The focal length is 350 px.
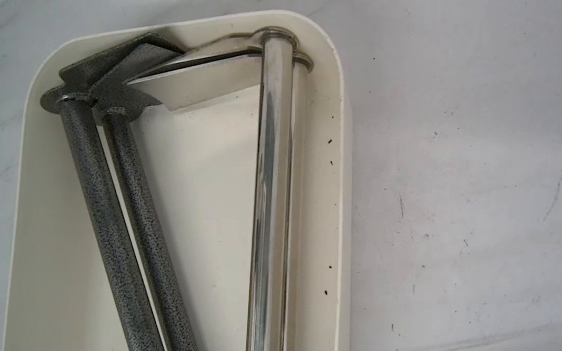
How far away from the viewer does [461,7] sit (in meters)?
0.272

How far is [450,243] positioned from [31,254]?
0.326 metres

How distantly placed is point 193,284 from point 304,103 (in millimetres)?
175

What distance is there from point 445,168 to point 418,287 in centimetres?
8.7

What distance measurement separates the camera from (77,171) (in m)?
0.310

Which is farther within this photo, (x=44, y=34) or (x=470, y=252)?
(x=44, y=34)

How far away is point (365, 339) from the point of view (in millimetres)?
260

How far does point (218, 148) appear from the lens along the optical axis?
0.327 m

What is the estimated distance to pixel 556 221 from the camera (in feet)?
0.739

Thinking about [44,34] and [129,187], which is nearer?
[129,187]

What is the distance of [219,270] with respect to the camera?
1.016ft

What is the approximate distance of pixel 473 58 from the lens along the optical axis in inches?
10.35

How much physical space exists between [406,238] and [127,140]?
248 millimetres

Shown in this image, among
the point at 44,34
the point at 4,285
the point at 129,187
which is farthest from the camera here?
the point at 44,34

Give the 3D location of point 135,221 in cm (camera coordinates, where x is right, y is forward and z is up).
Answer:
(-11.6, 30.3, -3.6)

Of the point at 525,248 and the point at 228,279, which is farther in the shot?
the point at 228,279

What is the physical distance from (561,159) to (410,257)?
12.6cm

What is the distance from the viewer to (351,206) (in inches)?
10.35

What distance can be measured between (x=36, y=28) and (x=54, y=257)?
10.31 inches

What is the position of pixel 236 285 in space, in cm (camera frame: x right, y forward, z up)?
(-3.6, 30.2, -8.7)

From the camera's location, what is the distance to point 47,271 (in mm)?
314

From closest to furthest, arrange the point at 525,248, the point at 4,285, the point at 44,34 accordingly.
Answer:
the point at 525,248 → the point at 4,285 → the point at 44,34

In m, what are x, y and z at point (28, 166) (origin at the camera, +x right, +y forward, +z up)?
(-0.195, 0.306, 0.005)
